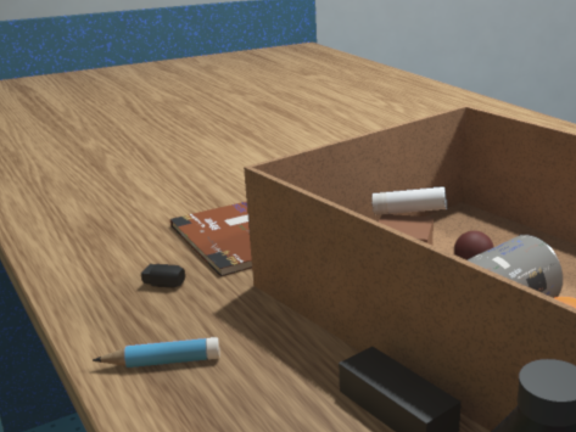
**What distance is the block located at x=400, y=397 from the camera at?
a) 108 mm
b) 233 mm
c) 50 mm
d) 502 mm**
d

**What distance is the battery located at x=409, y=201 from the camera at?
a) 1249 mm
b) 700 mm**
b

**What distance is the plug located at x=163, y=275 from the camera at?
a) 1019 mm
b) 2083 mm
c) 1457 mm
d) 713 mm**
d

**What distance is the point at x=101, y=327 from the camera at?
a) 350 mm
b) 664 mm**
b

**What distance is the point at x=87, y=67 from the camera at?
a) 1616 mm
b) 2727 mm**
a

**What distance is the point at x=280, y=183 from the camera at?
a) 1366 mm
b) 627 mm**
b

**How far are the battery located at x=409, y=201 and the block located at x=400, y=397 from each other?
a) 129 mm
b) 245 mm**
b

